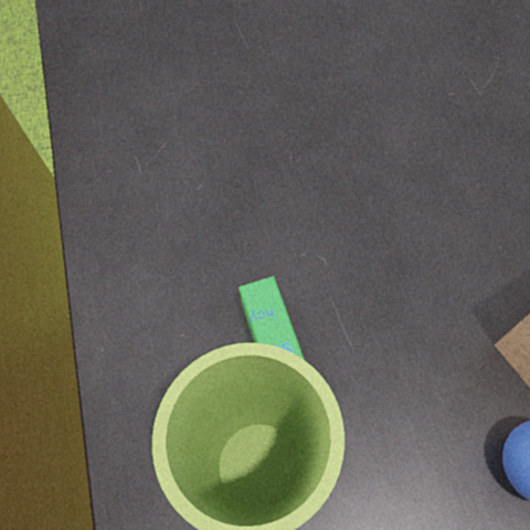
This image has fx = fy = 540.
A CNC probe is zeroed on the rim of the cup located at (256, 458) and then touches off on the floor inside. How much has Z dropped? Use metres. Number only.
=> 0.096
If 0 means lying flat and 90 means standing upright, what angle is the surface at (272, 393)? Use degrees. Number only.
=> 85
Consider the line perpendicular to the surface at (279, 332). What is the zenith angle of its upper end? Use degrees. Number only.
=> 0
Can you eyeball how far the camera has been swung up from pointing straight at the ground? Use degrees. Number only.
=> 26
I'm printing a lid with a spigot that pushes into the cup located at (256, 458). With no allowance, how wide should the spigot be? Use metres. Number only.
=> 0.058
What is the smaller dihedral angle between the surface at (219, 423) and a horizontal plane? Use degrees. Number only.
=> 81
